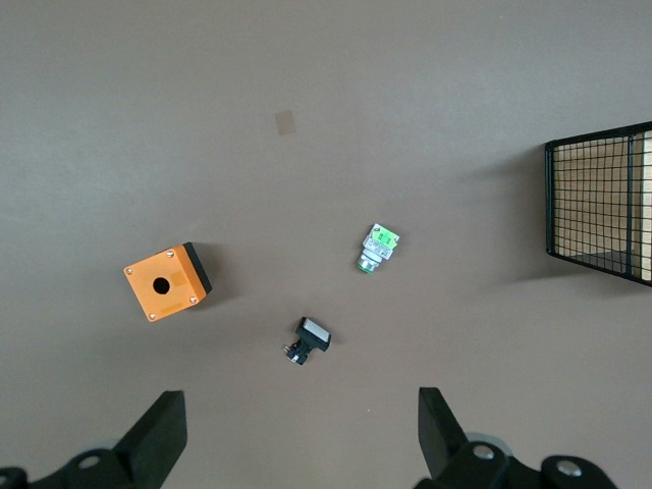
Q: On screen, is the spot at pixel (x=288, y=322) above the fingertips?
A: Yes.
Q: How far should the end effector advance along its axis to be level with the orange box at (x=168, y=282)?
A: 33.6 centimeters.
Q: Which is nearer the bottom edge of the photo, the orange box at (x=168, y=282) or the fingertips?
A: The fingertips.
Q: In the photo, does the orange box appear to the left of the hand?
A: Yes.
